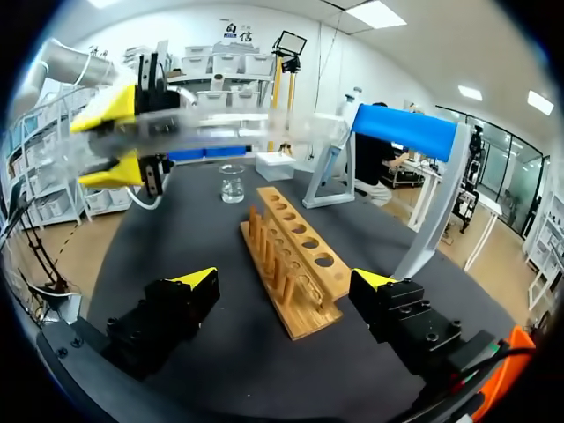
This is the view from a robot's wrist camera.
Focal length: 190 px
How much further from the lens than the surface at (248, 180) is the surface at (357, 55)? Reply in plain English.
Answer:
That's about 63.9 inches.
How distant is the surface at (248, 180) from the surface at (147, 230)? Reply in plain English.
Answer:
I get 14.1 inches.
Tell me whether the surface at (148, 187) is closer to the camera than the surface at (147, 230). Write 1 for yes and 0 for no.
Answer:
1
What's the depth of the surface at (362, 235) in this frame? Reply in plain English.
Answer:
Its depth is about 14.6 inches.
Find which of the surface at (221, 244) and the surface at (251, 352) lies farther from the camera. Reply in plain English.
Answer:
The farther one is the surface at (221, 244).
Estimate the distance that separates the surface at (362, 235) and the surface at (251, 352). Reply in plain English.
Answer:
Somewhere around 12.3 inches.
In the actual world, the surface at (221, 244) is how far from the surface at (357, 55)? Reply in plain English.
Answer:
Around 138.0 inches.
